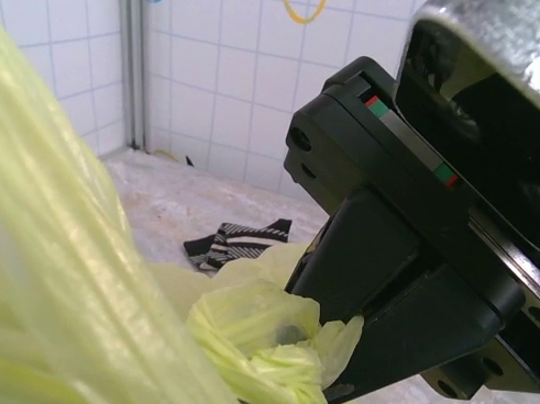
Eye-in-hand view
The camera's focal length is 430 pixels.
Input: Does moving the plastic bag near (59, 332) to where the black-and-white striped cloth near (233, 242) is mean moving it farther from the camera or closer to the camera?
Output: Farther
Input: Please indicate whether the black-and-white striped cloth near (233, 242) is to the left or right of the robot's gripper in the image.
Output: Left
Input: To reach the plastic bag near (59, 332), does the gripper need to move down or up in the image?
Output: Up
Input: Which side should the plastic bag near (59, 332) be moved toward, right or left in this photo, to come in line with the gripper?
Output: Right
